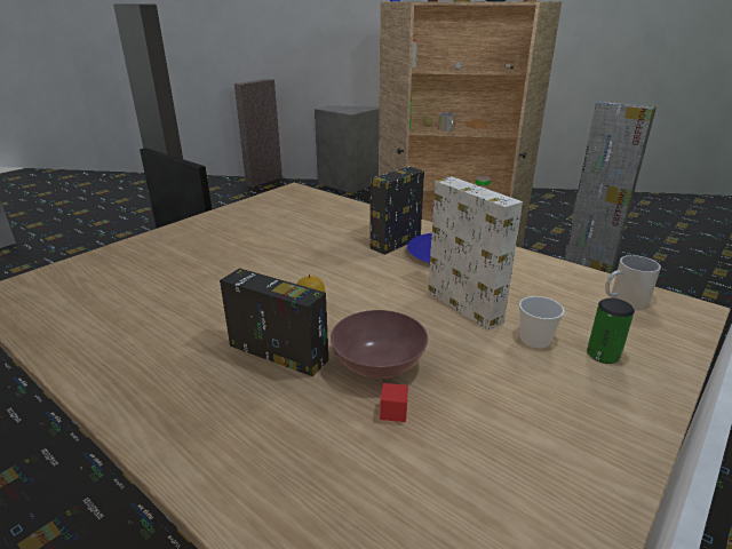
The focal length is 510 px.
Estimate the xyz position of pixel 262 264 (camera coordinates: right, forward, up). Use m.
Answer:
(-0.290, 1.431, 0.027)

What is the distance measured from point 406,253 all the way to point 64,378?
0.905 meters

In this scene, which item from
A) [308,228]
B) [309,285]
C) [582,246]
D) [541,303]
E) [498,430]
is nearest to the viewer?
[498,430]

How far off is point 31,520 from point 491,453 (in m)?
1.333

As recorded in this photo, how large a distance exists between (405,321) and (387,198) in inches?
17.75

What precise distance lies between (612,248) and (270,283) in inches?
75.62

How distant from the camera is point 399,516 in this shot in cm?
73.5

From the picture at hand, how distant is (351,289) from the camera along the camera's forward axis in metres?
1.307

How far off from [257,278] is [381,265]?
0.480m

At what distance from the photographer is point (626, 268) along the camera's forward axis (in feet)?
3.922

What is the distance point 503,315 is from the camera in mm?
1157

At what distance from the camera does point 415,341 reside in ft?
3.446

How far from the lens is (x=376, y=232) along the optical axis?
147.4 centimetres

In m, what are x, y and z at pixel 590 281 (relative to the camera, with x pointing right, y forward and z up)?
(0.592, 1.342, -0.020)

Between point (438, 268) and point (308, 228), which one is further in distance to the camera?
point (308, 228)

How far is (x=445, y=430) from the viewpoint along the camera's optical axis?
88.1cm

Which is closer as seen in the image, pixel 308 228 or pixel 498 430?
pixel 498 430

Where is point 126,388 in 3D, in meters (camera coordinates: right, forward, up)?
(-0.459, 0.977, -0.218)

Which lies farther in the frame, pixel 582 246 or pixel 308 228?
pixel 582 246

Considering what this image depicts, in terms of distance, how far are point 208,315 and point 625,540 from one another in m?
0.924

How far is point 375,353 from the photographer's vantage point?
3.492 feet

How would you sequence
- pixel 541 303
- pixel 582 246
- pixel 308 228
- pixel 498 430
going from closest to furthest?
pixel 498 430, pixel 541 303, pixel 308 228, pixel 582 246

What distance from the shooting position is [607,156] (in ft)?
7.351
